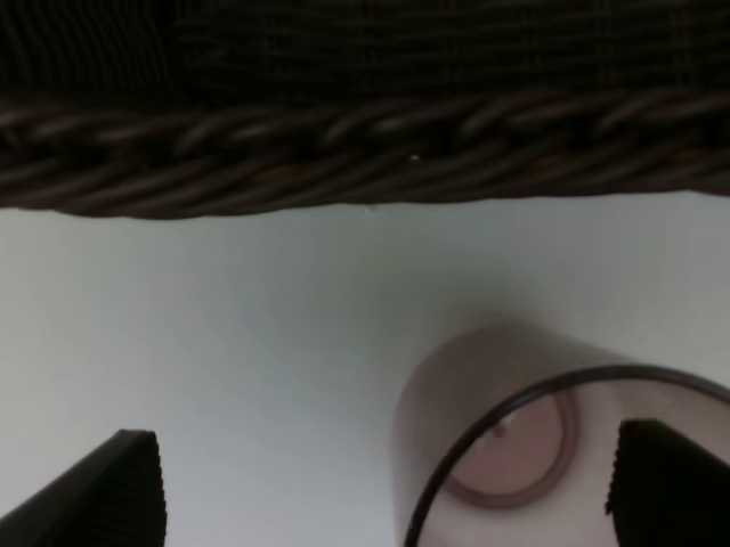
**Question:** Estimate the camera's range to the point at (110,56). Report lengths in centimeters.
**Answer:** around 16.3 cm

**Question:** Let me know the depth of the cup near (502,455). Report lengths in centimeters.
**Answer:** around 20.5 cm

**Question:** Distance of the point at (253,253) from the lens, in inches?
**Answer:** around 7.9 in

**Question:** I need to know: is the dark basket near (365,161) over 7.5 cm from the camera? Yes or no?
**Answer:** yes

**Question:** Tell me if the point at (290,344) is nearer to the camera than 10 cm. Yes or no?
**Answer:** no

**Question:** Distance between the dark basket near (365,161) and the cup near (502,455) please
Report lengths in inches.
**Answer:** around 5.1 in

